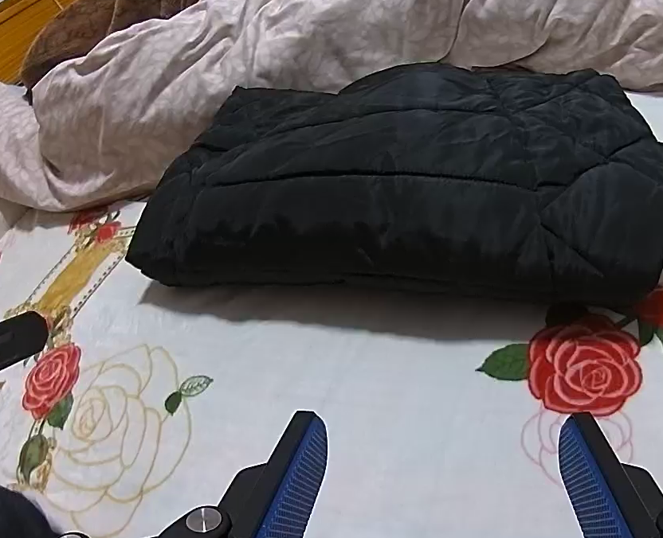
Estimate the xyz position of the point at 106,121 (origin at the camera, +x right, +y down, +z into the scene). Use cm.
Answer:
(-32.7, -20.7, 62.4)

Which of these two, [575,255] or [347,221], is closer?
[575,255]

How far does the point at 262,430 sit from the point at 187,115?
443mm

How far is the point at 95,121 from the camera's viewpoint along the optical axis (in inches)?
24.88

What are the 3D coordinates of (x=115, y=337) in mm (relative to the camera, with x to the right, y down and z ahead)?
(-237, 69, 493)

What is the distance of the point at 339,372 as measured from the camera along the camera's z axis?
1.233 feet

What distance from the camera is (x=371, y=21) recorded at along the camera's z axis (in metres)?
0.608

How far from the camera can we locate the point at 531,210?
32.3 cm

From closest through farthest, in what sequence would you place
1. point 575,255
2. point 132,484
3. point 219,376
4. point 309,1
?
1. point 575,255
2. point 132,484
3. point 219,376
4. point 309,1

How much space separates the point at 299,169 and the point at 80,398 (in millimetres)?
310

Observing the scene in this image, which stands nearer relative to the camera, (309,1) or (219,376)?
(219,376)

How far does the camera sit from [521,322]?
0.357 meters

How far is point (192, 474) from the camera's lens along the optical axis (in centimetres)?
34.5

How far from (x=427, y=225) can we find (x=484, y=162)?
0.217 ft

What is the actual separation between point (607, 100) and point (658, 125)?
18.1 cm

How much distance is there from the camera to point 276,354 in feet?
1.340

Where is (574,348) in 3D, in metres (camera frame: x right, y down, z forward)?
(0.176, 0.058, 0.324)

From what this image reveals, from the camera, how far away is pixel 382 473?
306 mm

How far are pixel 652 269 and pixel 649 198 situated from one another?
56 mm

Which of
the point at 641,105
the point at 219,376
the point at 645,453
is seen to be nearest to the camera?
the point at 645,453

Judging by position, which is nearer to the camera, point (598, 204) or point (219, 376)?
point (598, 204)

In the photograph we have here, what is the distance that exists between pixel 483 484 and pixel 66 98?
731mm

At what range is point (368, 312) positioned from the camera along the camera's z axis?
41.2 centimetres
